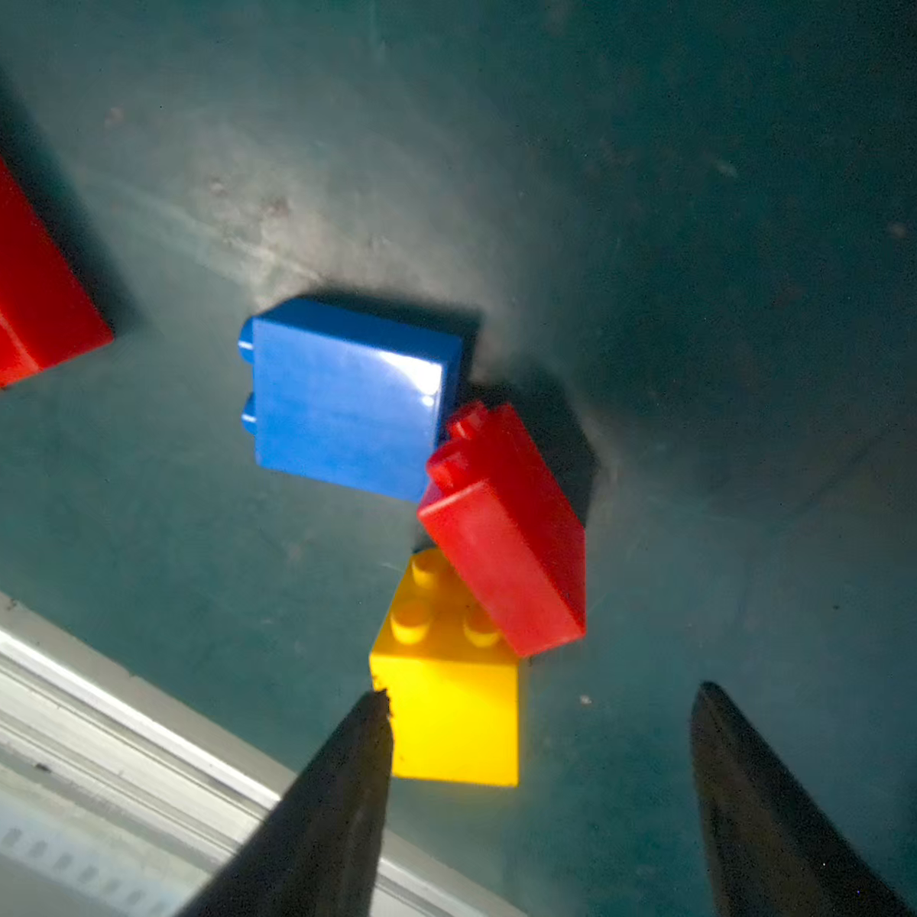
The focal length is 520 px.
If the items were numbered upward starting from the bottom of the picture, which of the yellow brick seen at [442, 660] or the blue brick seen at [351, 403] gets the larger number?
the blue brick
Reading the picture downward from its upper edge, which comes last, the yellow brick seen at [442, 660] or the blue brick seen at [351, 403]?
the yellow brick
